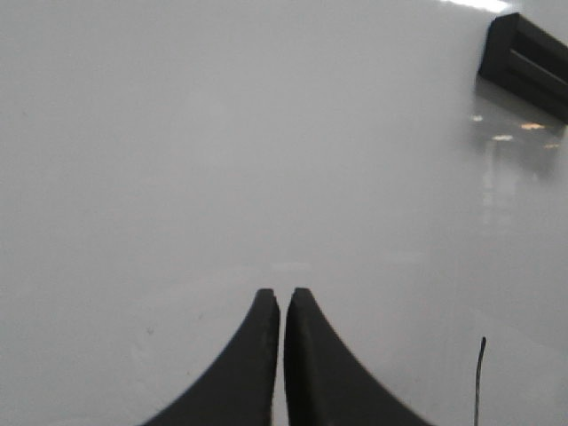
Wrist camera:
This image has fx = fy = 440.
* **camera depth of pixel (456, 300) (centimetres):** 37.4
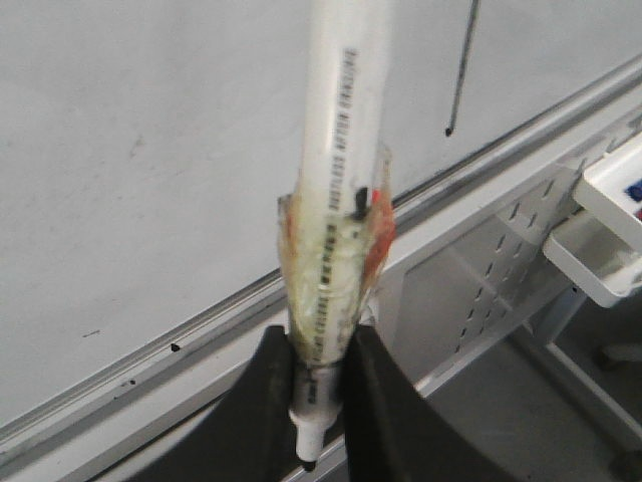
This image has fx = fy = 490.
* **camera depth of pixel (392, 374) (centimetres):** 9.0
